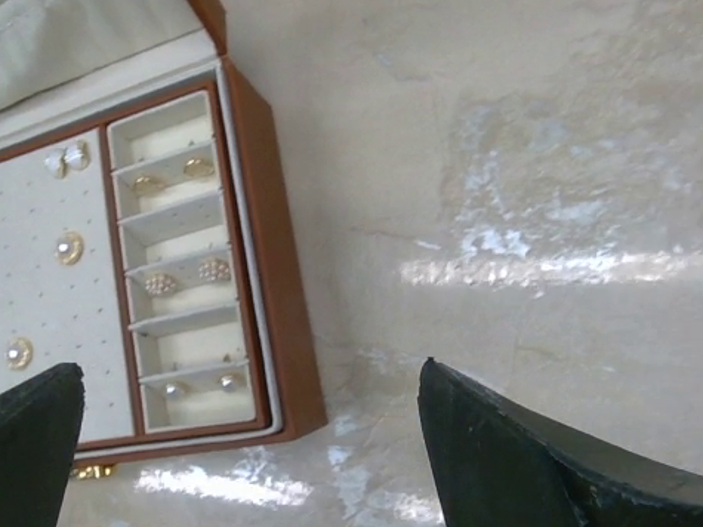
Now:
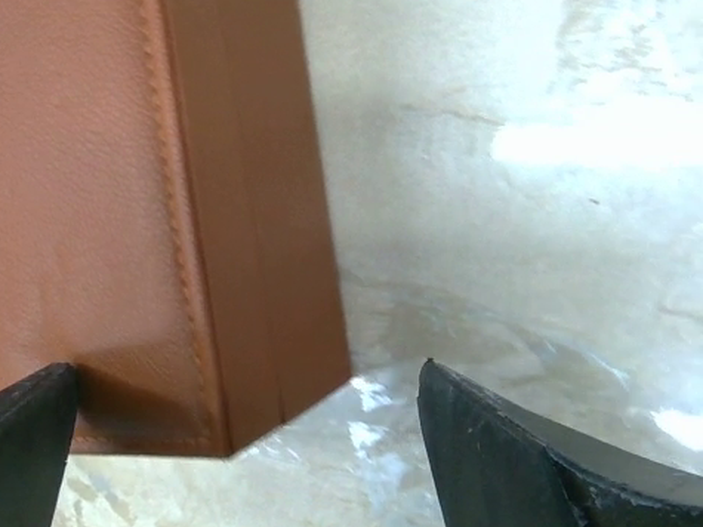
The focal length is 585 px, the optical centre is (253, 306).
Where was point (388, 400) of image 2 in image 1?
[354, 426]
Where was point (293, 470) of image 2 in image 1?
[286, 489]
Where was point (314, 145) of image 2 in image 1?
[294, 253]
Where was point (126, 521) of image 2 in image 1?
out of view
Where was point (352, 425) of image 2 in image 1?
[329, 448]
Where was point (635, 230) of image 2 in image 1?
[497, 299]
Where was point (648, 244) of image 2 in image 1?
[505, 308]
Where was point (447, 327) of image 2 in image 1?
[390, 370]
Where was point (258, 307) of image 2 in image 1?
[276, 347]
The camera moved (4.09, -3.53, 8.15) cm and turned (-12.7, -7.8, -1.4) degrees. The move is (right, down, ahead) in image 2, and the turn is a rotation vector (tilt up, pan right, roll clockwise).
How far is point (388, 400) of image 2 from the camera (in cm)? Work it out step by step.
Same point in image 1: (354, 426)
Lens distortion: small
With the camera's turn undone = (354, 426) rotated by (12.7, 7.8, 1.4) degrees = (434, 300)
Disparity in y = 300 − 400 = -100 px
Pixels from centre = 300 − 306 = -6 px
Depth = (focal length × move down − pixels from centre × move ahead) / disparity = (585 × (-3.53) − (-6) × 8.15) / (-100) = (-2065.05 − (-48.9)) / (-100) = -2016.15 / (-100) = 20.2 cm
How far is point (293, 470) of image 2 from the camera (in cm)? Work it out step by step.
Same point in image 1: (286, 489)
Lens distortion: small
With the camera's turn undone = (286, 489) rotated by (12.7, 7.8, 1.4) degrees = (361, 357)
Disparity in y = 357 − 470 = -113 px
Pixels from centre = 357 − 306 = 51 px
Depth = (focal length × move down − pixels from centre × move ahead) / disparity = (585 × (-3.53) − 51 × 8.15) / (-113) = (-2065.05 − 415.65) / (-113) = -2480.7 / (-113) = 22.0 cm
